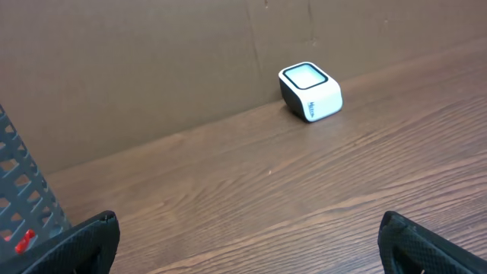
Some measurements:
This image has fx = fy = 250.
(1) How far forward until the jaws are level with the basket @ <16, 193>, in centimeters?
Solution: Looks like 11.7 cm.
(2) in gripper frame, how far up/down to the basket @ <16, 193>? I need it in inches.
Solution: You'd move 3.2 in down.
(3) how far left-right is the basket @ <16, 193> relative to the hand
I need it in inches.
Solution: About 8.6 in to the left, I think.
